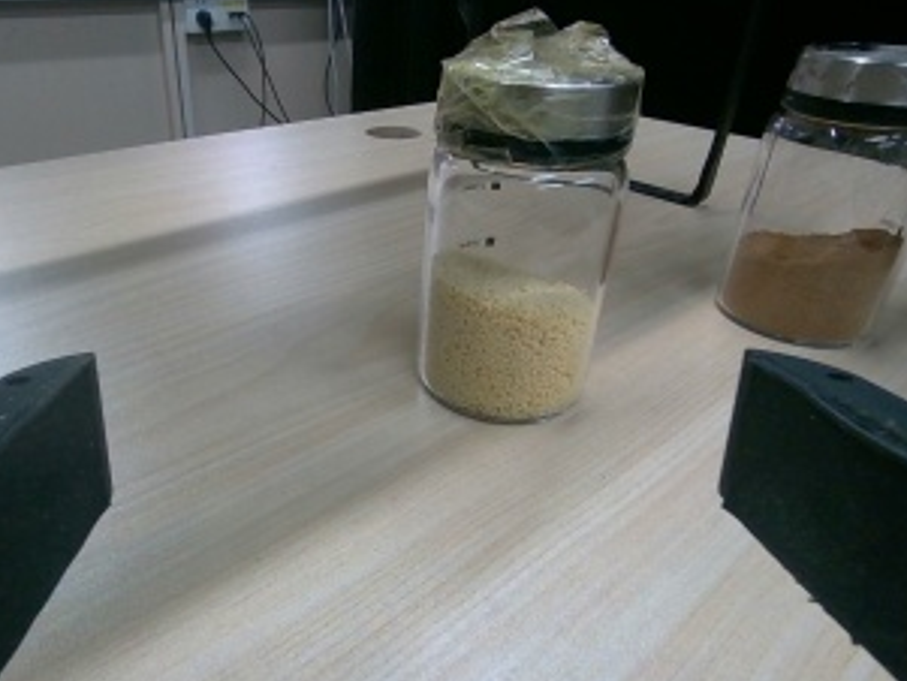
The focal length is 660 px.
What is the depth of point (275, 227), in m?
0.369
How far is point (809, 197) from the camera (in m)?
0.243
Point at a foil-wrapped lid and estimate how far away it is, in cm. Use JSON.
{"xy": [540, 88], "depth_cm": 16.4}
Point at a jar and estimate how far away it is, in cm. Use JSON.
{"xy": [860, 137], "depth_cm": 22.6}
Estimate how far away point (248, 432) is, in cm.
20.8
